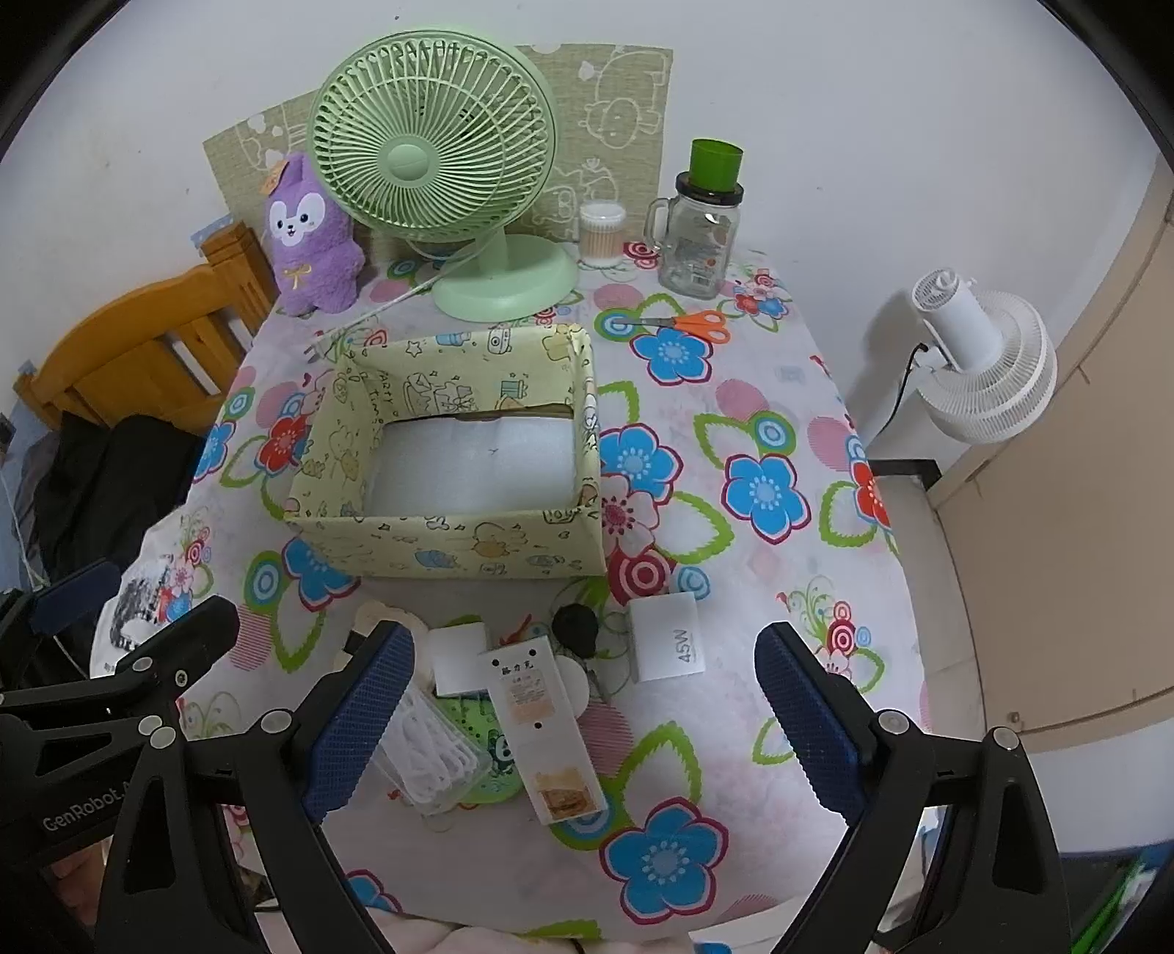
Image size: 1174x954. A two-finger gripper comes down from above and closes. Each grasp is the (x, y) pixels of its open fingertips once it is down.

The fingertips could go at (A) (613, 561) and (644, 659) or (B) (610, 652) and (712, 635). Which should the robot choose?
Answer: B

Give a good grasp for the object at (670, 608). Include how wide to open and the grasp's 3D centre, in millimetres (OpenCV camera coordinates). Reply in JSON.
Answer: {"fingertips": [[613, 647], [707, 634]], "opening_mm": 68, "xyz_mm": [55, 97, 302]}

